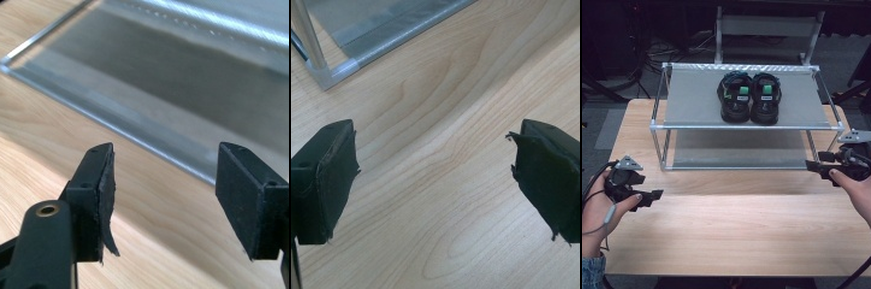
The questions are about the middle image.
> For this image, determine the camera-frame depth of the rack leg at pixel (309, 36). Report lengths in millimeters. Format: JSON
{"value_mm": 155}
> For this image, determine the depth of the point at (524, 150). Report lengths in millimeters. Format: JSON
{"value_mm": 106}
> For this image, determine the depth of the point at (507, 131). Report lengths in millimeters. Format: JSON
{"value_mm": 219}
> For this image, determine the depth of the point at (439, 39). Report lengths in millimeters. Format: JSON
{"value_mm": 242}
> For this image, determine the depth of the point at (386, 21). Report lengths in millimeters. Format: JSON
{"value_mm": 239}
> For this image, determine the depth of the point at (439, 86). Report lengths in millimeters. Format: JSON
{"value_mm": 224}
